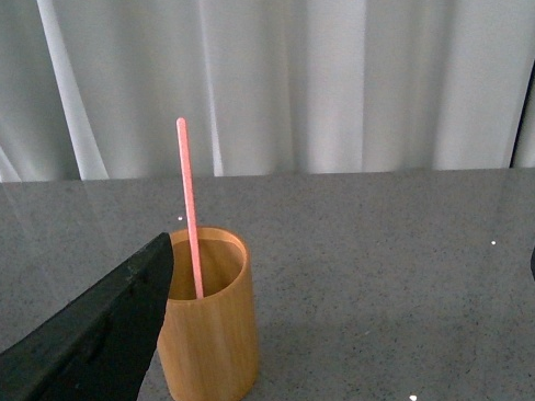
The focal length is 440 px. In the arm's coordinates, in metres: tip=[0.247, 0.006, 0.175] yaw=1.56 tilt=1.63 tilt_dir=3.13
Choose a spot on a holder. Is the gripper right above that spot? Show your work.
Holder: at (209, 317)
Where the gripper would land: below the picture
Error right in the picture ~ -0.080 m
Error up in the picture ~ 0.135 m
Picture right, in the arm's axes = (cos(yaw), sin(yaw)) = (cos(1.56), sin(1.56)) = (0.011, 1.000)
Picture up, in the arm's axes = (-sin(yaw), cos(yaw)) = (-1.000, 0.011)
Move = error right * picture right + error up * picture up = -0.080 * (0.011, 1.000) + 0.135 * (-1.000, 0.011) = (-0.136, -0.079) m
New position = tip + move = (0.247, 0.006) + (-0.136, -0.079) = (0.111, -0.073) m
Length of the move = sqrt((-0.136)**2 + (-0.079)**2) = 0.157 m
Lined up (within 0.02 m)? 0.157 >= 0.02, so no
